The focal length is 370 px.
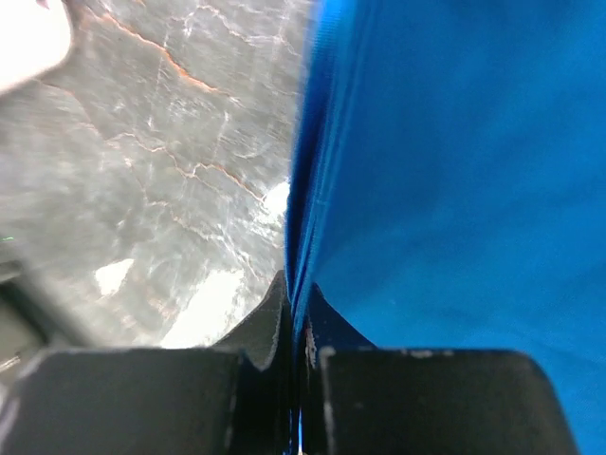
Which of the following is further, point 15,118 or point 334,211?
point 15,118

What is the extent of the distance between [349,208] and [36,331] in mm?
251

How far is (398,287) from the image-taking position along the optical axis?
156 mm

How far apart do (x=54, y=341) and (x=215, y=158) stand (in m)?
0.199

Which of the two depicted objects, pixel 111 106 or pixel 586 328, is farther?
pixel 111 106

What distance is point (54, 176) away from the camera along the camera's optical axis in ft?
0.709

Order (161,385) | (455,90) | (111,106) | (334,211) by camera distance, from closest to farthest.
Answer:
1. (161,385)
2. (455,90)
3. (334,211)
4. (111,106)

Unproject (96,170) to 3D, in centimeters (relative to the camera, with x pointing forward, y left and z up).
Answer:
(20.2, 11.4, 3.1)

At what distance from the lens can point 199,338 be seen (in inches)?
8.11

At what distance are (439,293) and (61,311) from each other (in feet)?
0.796

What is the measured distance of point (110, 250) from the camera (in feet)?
0.703

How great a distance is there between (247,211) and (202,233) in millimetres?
30

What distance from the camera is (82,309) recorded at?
23.9cm

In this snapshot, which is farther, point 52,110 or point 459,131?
point 52,110

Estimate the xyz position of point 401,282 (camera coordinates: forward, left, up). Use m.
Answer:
(0.155, -0.041, -0.023)

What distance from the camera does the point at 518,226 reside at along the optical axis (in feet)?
0.442

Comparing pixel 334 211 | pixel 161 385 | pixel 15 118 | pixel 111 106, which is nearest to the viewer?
pixel 161 385

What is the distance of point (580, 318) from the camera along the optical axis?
137 mm

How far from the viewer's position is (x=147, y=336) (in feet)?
0.729

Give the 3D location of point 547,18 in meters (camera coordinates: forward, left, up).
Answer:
(0.114, -0.076, 0.064)

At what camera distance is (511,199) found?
0.436 ft

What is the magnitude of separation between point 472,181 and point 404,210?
2.6 cm

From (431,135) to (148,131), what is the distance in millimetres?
133
